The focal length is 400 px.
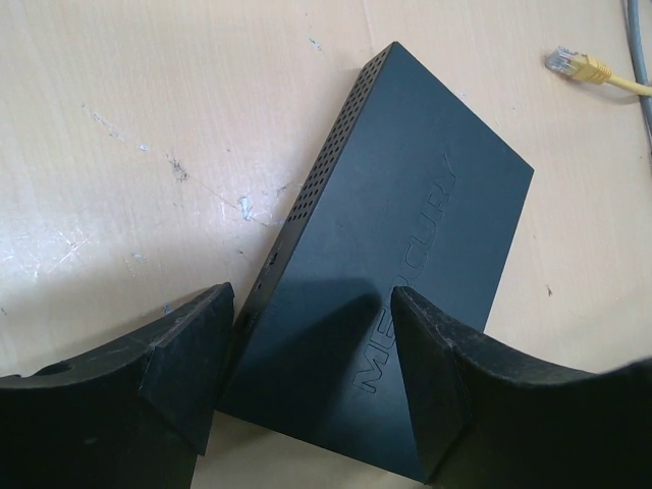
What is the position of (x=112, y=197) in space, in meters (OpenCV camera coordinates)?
(-0.074, -0.018, 0.135)

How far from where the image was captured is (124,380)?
0.073 m

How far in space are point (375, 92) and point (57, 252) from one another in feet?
0.418

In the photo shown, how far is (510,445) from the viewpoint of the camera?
0.060 m

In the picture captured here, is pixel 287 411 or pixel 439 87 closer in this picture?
pixel 287 411

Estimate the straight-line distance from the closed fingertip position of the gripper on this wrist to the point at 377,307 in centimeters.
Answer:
2.5

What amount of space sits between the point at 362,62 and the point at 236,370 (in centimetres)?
14.5

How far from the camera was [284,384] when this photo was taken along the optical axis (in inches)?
5.30

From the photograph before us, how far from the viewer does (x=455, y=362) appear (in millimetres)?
80

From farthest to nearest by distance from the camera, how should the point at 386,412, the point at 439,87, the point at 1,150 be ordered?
the point at 439,87 → the point at 386,412 → the point at 1,150

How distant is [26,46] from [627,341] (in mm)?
363

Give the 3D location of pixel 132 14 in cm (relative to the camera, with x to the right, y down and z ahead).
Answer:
(-7.0, -8.4, 14.1)

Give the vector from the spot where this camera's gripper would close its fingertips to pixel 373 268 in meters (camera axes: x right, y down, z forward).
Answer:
(0.023, -0.009, 0.003)

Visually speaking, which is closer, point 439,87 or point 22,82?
point 22,82

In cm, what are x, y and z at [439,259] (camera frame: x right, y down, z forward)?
(4.7, 0.4, 16.8)

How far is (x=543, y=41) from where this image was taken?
249 mm

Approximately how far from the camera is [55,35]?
0.130 metres

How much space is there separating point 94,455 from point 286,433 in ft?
0.259

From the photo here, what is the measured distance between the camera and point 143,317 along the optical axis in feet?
0.452

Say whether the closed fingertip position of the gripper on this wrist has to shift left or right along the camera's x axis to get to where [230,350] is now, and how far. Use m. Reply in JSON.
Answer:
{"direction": "left", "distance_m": 0.029}

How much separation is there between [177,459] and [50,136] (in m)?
0.108

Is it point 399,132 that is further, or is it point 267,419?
point 399,132

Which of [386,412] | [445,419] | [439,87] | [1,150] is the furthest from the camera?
[439,87]

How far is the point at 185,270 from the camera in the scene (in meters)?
0.145

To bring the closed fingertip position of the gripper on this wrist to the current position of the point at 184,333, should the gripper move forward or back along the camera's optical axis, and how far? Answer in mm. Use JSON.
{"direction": "back", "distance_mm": 47}

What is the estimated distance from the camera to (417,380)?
11.4 centimetres

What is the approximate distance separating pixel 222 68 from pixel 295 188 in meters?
0.054
